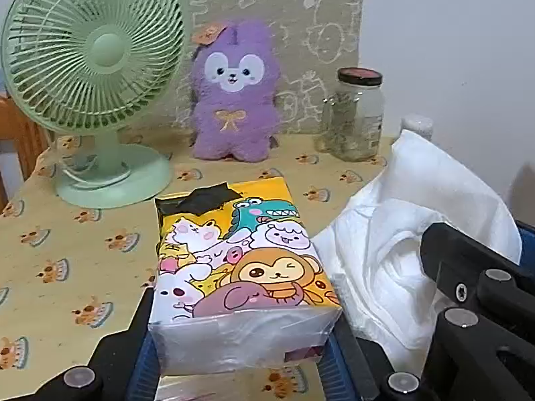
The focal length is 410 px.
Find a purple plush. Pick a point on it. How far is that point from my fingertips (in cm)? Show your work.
Where the fingertips would meet: at (237, 302), depth ≈ 13.1 cm
Purple plush: at (234, 71), depth ≈ 60.6 cm
Forward = object depth - fingertip depth = 60.6 - 13.1 = 47.5 cm
Right of the fingertips ≈ -0.4 cm
Down from the fingertips ≈ -22.0 cm
Distance = √(forward² + right² + down²) = √(47.5² + (-0.4)² + (-22.0)²) = 52.3 cm
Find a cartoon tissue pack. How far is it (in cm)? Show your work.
Position in the image: (242, 286)
Edges: (154, 287), (321, 265)
Size in the image = √((321 - 154)² + (287 - 265)²) = 168 px
Actual size ≈ 4.5 cm
Distance from the camera = focal length × actual size / size in the image = 410 × 4.5 / 168 = 11.0 cm
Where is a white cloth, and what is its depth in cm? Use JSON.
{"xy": [369, 250], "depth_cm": 12.5}
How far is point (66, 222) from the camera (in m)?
0.491
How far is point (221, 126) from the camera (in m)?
0.616
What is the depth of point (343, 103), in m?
0.615
